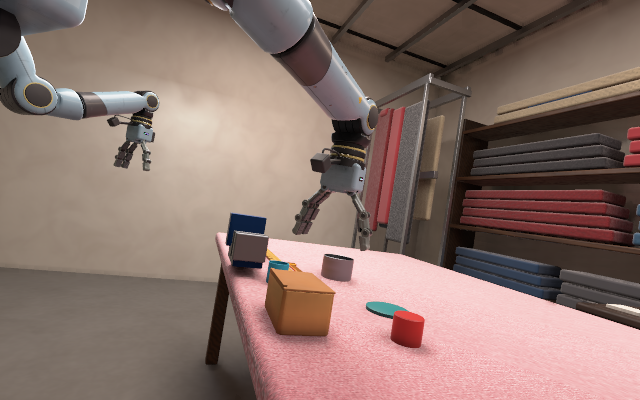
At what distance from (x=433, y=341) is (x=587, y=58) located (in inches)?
131.81

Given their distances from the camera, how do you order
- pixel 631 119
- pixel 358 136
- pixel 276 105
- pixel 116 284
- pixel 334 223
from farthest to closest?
pixel 334 223 > pixel 276 105 > pixel 116 284 > pixel 631 119 > pixel 358 136

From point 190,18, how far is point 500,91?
3495 mm

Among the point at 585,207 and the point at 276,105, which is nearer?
the point at 585,207

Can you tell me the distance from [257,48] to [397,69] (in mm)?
1882

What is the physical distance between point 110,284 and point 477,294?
3147 mm

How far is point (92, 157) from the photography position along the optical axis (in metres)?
3.27

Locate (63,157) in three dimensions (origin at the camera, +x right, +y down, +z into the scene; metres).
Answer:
(-2.500, -0.414, 3.193)

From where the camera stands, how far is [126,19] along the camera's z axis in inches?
131.65

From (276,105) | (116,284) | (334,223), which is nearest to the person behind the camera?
(116,284)

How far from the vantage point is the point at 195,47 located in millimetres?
3570

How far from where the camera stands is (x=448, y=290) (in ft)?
4.19

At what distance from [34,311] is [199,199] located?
5.571 feet

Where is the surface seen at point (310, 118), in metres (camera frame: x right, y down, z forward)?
(-0.117, -1.003, 4.032)

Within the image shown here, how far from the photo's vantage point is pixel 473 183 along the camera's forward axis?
3.48 m

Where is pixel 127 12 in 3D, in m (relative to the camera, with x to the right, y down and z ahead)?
(-1.966, -1.915, 3.345)

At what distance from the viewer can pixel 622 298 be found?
2034mm

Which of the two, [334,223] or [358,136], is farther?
[334,223]

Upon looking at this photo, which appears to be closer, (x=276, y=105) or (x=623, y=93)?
(x=623, y=93)

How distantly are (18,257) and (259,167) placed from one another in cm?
244.5

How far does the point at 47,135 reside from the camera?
3.15 meters

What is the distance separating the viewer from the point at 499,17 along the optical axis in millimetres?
3186

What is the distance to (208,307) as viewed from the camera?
2.86 m
